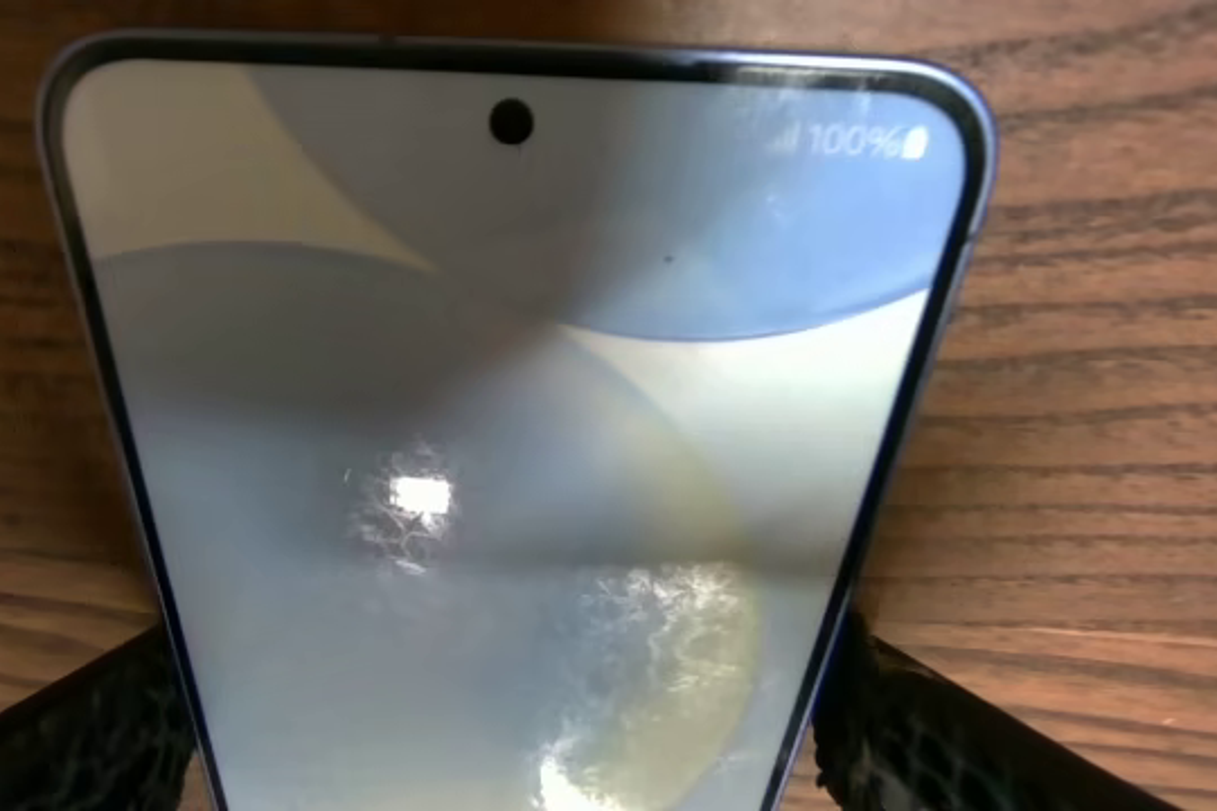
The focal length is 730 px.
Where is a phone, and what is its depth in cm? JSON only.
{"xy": [514, 291], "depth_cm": 6.1}
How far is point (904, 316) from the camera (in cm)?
6.2
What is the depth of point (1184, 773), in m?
0.109
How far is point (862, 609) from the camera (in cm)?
9.4
